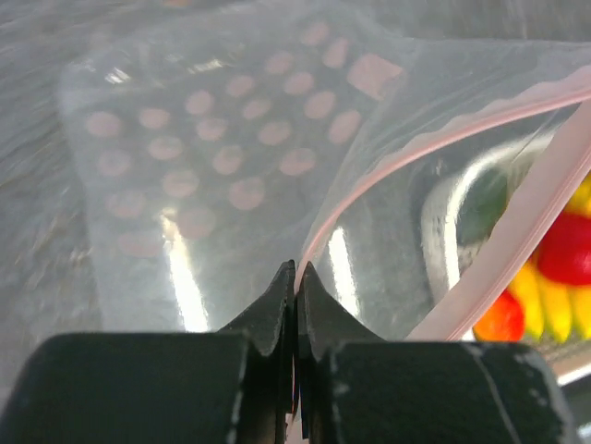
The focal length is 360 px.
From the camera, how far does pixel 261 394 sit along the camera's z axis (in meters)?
0.05

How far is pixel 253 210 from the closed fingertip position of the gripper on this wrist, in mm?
215

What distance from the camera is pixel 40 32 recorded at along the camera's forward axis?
0.997ft

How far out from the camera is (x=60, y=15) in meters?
0.31

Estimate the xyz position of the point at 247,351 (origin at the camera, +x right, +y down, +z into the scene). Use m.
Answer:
(-0.006, 0.013, 0.037)

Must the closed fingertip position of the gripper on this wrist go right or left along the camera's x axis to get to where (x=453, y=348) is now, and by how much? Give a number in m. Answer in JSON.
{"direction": "right", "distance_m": 0.016}

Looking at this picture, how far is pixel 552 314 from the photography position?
1.247ft

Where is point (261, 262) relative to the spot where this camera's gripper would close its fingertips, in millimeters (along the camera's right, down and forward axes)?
(-37, 20, 214)

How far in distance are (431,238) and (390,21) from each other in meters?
0.23

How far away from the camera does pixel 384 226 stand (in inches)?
15.40

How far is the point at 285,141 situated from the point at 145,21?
164mm

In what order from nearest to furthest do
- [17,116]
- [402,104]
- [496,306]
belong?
[17,116] < [496,306] < [402,104]

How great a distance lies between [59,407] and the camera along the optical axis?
1.17 inches

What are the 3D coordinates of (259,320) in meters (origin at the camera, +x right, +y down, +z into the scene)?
(-0.010, 0.023, 0.087)

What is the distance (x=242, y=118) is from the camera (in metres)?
0.35

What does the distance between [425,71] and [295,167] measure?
178 mm

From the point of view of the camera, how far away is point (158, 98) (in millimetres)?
329

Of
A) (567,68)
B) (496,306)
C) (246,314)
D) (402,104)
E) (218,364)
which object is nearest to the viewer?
(218,364)

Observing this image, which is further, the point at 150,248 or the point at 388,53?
the point at 388,53

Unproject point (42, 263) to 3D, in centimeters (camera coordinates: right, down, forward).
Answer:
(-23.0, 3.5, 31.9)

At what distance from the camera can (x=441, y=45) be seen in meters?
0.39

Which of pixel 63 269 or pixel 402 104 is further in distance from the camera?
pixel 402 104

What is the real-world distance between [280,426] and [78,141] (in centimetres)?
33.3

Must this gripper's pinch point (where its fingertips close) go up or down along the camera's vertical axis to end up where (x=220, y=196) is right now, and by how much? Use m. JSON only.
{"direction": "up", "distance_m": 0.044}

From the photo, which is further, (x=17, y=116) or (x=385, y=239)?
(x=385, y=239)

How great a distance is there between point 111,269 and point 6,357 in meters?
0.12

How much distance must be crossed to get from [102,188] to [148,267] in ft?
0.27
